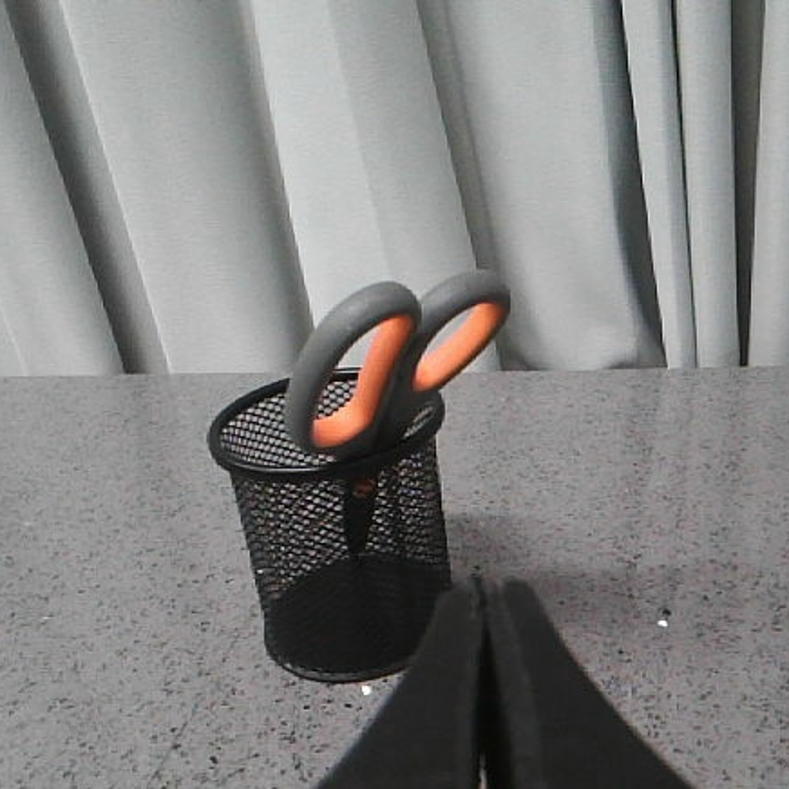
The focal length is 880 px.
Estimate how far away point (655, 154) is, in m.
0.548
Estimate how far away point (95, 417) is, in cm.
59.1
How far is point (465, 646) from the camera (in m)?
0.094
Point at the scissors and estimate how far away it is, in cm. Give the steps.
Location: (402, 371)
Opposite edges: (302, 446), (456, 275)
Apparent span = sqrt((456 - 302)^2 + (446 - 275)^2) = 230 px
Real span ≈ 7.1 cm
Distance from the camera = focal length * real span / apparent span = 880 * 7.1 / 230 = 27.2 cm
